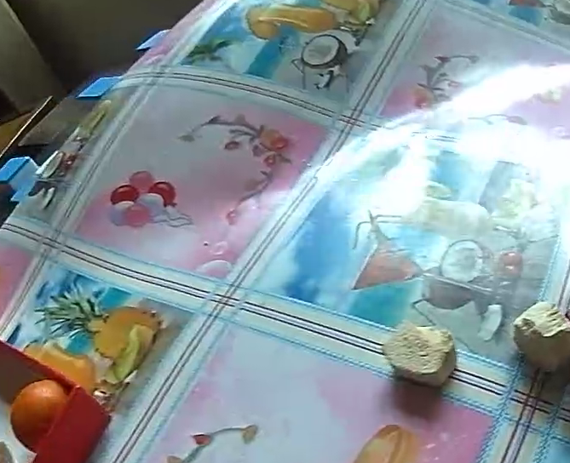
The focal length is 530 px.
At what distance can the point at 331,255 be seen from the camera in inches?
10.06

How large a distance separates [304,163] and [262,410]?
16.1cm

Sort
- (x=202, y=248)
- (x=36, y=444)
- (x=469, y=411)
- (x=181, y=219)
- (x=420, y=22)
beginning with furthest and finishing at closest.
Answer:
(x=420, y=22) → (x=181, y=219) → (x=202, y=248) → (x=36, y=444) → (x=469, y=411)

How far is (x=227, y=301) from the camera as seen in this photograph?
0.256 meters

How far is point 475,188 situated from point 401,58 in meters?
0.132

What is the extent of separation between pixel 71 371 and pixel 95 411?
0.050 m

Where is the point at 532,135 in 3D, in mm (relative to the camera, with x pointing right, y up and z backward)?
(140, 65, -281)

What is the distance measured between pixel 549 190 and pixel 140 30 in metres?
1.711

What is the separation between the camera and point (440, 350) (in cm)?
18.4

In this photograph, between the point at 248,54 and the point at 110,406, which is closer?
the point at 110,406

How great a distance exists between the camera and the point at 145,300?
278 millimetres

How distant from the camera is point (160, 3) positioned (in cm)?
158.8

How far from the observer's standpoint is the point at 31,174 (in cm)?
41.8

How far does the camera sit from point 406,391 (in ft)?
0.628

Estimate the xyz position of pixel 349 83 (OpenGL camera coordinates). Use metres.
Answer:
(0.042, 0.101, -0.341)

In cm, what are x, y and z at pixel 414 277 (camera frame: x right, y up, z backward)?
(5.8, -1.9, -23.0)

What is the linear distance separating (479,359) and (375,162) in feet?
0.461

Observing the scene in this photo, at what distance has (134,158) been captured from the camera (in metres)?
0.344

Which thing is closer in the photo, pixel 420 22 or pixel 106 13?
pixel 420 22

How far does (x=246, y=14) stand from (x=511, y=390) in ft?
1.085

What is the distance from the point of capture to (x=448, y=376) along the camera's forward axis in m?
0.186

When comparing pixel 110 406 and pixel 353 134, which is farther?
pixel 353 134

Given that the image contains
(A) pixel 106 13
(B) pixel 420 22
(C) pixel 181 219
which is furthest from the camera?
(A) pixel 106 13
